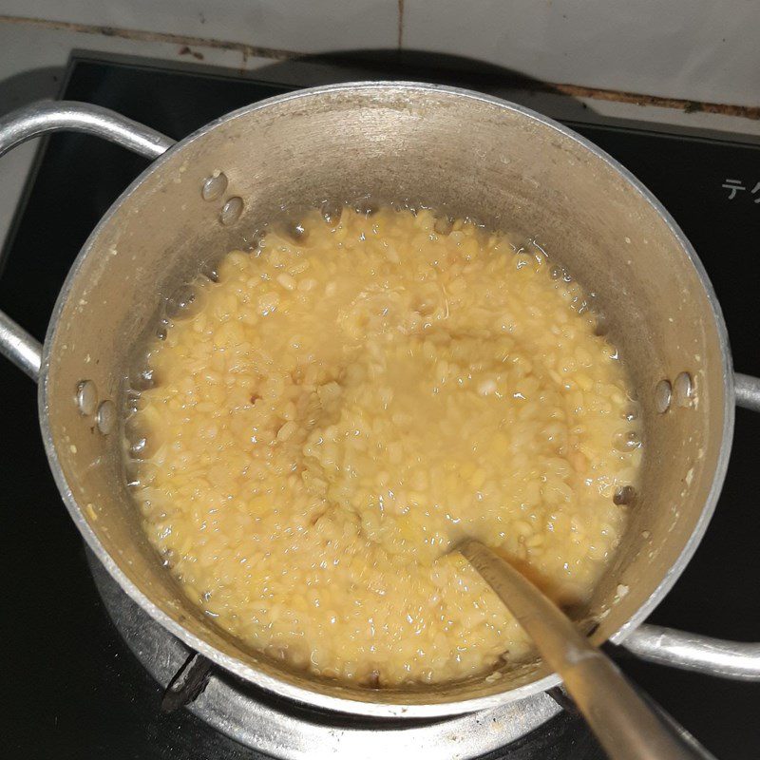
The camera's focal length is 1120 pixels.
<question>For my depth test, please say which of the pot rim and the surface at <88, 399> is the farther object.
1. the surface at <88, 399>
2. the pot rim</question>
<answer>1</answer>
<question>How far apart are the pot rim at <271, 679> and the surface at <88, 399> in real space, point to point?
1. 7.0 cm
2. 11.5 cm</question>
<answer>2</answer>
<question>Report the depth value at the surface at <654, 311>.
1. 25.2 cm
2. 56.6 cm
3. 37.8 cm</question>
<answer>3</answer>
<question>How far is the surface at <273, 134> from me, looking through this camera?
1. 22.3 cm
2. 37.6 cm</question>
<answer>2</answer>
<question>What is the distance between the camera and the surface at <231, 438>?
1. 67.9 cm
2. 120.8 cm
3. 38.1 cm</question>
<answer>3</answer>
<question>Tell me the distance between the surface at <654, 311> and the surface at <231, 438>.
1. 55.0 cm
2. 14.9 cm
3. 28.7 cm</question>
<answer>2</answer>
